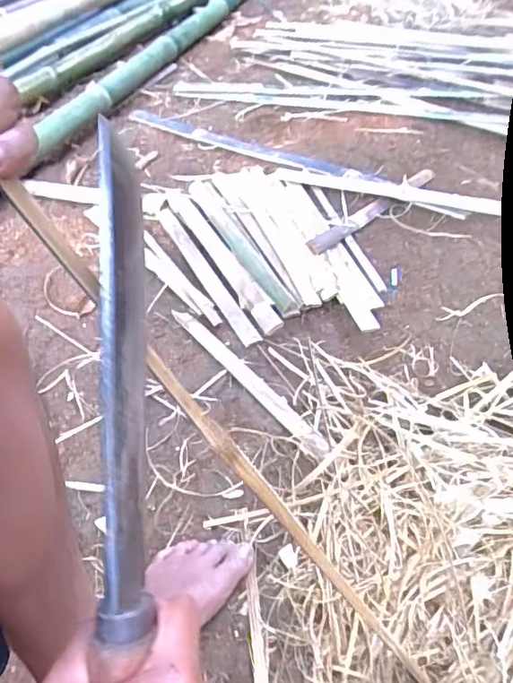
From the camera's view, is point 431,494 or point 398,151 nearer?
point 431,494

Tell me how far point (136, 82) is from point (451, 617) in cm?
151.2

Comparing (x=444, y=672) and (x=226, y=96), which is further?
(x=226, y=96)

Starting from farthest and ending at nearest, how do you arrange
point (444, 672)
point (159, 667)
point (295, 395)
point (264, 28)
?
point (264, 28) > point (295, 395) > point (444, 672) > point (159, 667)

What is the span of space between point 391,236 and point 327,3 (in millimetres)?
1327

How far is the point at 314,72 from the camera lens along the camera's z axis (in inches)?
57.75

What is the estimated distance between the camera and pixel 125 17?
1.779m

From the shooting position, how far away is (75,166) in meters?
1.202

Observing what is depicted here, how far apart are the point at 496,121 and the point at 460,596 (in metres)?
1.101

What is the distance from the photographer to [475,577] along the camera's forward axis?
1.876 feet

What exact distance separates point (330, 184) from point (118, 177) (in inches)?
35.19

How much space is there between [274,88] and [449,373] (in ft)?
3.157

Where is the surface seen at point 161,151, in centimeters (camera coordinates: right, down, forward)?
(-21.7, -43.6, 125.9)

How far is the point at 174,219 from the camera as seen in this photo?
105.6 cm

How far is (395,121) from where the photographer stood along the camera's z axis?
4.085ft

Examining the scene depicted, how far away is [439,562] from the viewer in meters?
0.584

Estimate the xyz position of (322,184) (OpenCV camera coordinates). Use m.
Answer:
(0.131, -0.312, 1.086)

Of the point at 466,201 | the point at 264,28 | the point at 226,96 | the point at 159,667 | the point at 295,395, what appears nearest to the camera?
the point at 159,667

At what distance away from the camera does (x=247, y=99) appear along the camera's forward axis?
1412 mm

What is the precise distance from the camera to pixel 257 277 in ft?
3.018

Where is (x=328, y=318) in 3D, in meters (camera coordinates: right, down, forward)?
(0.116, -0.037, 0.882)

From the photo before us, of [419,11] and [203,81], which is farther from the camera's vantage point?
[419,11]

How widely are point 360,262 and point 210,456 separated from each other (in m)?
0.439
